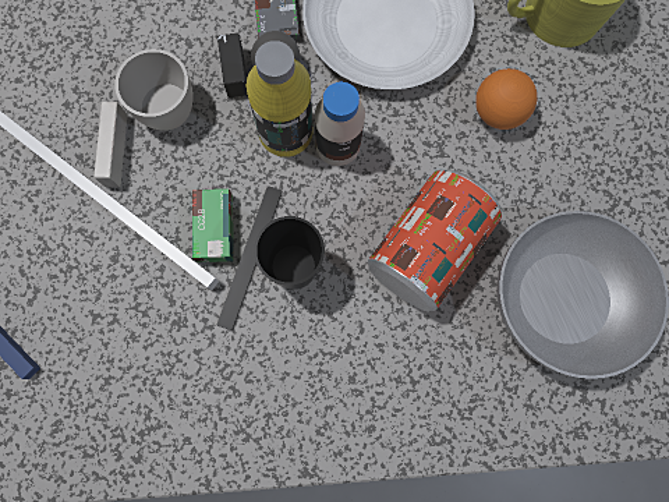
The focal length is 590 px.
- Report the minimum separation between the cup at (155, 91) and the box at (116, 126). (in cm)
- 0.7 centimetres
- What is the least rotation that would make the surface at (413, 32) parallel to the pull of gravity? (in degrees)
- 90°
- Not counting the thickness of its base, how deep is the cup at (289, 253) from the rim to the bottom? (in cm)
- 7.5 centimetres
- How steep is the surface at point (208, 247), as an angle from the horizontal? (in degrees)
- 0°
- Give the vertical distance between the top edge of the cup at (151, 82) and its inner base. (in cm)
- 4.8 centimetres
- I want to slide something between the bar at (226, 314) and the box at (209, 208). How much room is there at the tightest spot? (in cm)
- 0.6 centimetres
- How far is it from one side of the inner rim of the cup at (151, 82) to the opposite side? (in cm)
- 6.1 centimetres
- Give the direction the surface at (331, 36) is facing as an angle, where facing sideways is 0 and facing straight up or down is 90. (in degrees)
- 65°
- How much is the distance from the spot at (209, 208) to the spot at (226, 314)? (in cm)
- 10.0 centimetres
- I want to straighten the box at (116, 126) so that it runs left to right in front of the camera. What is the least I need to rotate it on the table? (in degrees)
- 89°
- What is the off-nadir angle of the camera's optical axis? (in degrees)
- 12°
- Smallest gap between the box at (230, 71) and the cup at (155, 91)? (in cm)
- 3.0 centimetres
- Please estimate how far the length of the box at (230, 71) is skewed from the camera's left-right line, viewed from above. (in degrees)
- 81°
